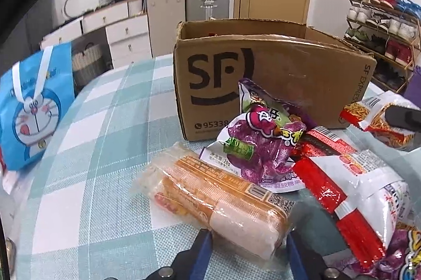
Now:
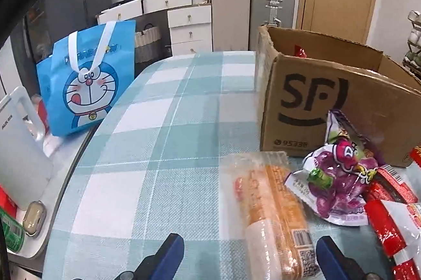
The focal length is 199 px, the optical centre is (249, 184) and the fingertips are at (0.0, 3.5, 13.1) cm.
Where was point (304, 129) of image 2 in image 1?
[220, 107]
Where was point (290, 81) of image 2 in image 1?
[194, 63]
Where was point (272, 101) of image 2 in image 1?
[181, 86]
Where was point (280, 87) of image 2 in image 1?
[186, 70]
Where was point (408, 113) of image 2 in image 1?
[329, 70]
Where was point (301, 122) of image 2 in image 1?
[215, 101]
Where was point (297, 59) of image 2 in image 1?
[196, 40]
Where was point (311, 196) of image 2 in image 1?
[233, 167]
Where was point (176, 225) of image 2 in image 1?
[113, 224]
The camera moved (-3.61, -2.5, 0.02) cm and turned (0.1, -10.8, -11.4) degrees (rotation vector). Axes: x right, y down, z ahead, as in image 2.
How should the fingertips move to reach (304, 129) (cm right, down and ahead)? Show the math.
In image 1: (220, 107)
Lens distortion: too large to triangulate
Estimated depth ~ 20.6 cm
Right of the camera ~ 6.0 cm
Down from the camera ~ -5.9 cm
Offset = (right, down, depth) - fingertips = (6.0, -5.9, 20.6) - (0.0, 3.5, 13.1) = (6.0, -9.4, 7.5) cm
Would the fingertips close on that exact spot? no
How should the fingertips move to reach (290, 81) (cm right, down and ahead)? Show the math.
In image 1: (194, 63)
Lens distortion: too large to triangulate
Estimated depth ~ 16.0 cm
Right of the camera ~ 3.8 cm
Down from the camera ~ -9.3 cm
Offset = (right, down, depth) - fingertips = (3.8, -9.3, 16.0) - (0.0, 3.5, 13.1) = (3.8, -12.8, 2.9) cm
Would the fingertips close on that exact spot? no
